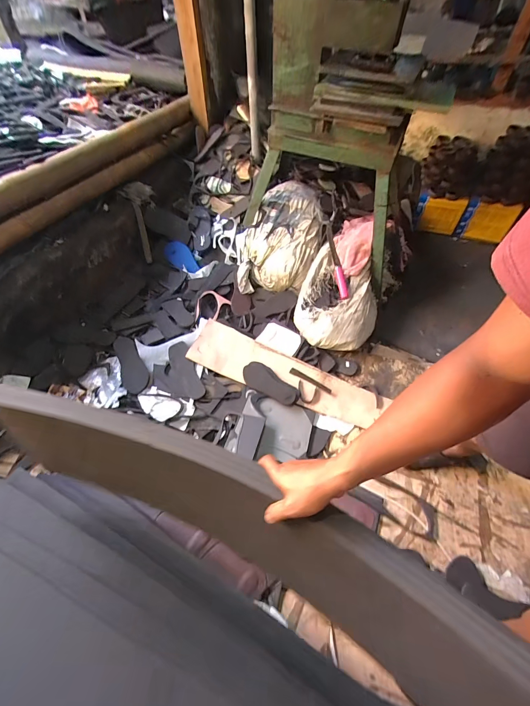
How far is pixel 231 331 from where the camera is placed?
1.263 meters

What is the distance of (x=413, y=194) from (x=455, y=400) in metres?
1.868

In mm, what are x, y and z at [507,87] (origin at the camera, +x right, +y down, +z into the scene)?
(1224, -1343, 1540)

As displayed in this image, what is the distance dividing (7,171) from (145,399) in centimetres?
86.5

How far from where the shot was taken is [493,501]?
967 millimetres

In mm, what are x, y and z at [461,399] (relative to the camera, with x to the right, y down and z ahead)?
(223, 53, 346)

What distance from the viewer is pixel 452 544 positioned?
0.894 m

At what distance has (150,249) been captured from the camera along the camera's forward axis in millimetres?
1499

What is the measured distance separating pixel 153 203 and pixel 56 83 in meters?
0.925

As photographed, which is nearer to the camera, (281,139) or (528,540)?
(528,540)

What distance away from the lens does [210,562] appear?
2.609ft

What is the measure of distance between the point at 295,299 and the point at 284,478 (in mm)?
1050

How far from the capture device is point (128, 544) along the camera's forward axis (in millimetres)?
737

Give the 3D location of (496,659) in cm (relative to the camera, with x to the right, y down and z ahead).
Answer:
(24.2, 32.2, 31.9)

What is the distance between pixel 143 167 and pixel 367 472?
155.3 centimetres

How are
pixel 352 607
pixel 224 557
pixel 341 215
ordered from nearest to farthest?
pixel 352 607 → pixel 224 557 → pixel 341 215

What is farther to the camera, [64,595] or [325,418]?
[325,418]

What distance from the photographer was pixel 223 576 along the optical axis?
77.5cm

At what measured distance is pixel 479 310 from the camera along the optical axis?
58.72 inches

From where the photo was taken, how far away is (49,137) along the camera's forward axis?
1168 mm

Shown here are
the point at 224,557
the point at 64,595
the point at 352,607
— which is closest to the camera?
the point at 352,607

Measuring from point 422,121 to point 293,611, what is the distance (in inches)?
90.62
